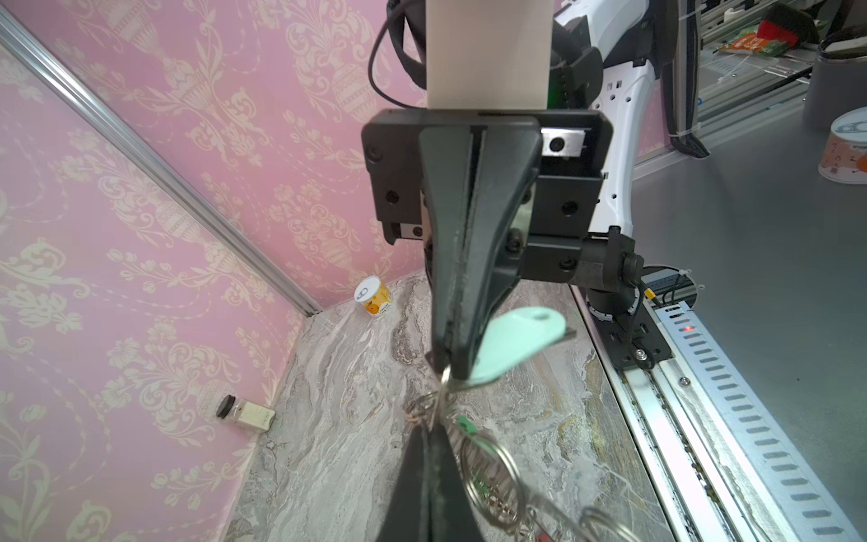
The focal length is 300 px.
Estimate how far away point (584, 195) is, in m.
0.13
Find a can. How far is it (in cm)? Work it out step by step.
Pixel: (371, 292)
Endpoints: (360, 283), (388, 307)
Apparent span = √((388 - 360)² + (307 - 283)²) = 37 px
Actual span ≈ 8.6 cm
Depth = focal length × actual span / apparent span = 300 × 8.6 / 37 = 69.7 cm
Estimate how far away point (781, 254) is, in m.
0.41
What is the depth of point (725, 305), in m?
0.40
